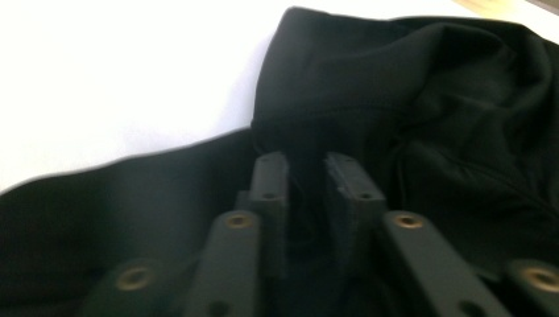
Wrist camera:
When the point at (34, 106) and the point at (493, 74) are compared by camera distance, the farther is the point at (493, 74).
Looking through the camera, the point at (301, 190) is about 13.4 centimeters away.
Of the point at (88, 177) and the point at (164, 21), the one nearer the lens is the point at (88, 177).
